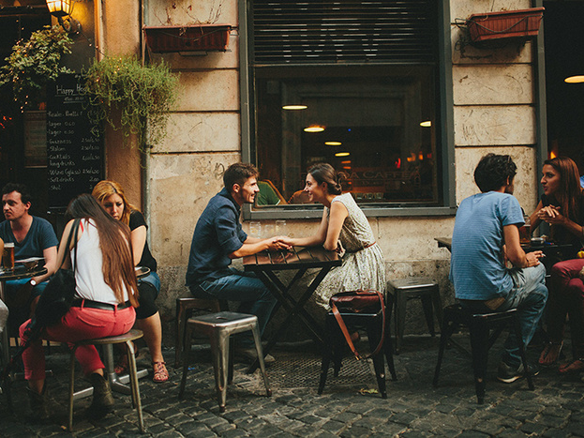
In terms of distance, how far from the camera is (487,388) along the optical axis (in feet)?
12.1

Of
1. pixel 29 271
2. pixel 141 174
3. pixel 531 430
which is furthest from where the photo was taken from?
pixel 141 174

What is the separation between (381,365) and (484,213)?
4.32ft

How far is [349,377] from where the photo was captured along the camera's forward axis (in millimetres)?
4059

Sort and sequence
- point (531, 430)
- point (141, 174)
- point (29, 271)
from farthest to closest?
point (141, 174) > point (29, 271) > point (531, 430)

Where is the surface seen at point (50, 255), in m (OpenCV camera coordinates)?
(-2.21, 0.33, 4.60)

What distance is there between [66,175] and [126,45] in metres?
1.52

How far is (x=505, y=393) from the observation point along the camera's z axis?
3597 mm

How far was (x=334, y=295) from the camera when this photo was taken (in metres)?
3.84

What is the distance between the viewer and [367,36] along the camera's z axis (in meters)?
5.65

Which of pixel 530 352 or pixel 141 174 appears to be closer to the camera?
pixel 530 352

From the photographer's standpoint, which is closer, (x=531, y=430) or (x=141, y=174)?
(x=531, y=430)

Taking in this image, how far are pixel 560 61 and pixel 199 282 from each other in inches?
238

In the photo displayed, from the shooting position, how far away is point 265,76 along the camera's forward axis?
5617 millimetres

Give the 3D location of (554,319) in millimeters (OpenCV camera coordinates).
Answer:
(2137, 817, 4107)

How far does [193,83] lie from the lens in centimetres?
539

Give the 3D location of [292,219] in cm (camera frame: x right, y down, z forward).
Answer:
(0, 0, 538)

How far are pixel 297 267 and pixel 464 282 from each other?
1.25m

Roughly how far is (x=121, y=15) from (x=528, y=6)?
4.39 m

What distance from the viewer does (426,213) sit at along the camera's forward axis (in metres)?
5.43

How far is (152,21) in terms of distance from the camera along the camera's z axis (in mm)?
5374

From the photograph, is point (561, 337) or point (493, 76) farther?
point (493, 76)

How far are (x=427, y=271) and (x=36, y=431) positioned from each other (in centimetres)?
387
